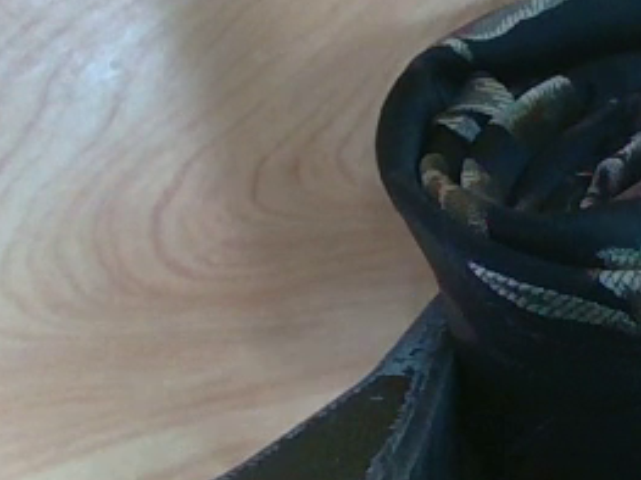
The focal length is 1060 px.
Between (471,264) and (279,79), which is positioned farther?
(279,79)

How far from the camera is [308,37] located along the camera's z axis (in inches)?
6.27

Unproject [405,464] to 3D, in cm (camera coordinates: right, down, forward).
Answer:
(0.7, 1.8, 8.8)

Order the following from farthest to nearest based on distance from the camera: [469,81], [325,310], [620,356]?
[325,310], [469,81], [620,356]

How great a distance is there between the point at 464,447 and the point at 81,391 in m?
0.095

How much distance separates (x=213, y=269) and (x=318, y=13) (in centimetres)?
4.3

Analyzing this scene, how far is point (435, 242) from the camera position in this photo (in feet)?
0.375

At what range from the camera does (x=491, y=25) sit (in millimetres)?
153

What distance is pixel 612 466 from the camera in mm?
118

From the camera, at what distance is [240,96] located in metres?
0.162

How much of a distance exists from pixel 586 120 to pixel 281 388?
72mm

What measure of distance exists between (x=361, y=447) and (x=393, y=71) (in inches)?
3.20

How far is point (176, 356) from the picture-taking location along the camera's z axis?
7.02 inches

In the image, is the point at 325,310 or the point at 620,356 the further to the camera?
the point at 325,310

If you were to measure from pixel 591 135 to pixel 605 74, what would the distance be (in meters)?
0.013

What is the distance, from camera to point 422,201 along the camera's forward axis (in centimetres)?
11.8

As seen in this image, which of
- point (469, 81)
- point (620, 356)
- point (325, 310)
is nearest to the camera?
point (620, 356)

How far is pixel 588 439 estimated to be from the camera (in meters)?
0.117

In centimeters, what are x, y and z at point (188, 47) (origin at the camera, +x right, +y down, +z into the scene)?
(-1.8, -2.8, 15.9)

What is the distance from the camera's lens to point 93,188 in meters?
0.167

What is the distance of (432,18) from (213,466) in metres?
0.083

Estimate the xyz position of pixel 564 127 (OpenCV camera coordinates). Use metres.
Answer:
(0.033, -0.015, 0.139)
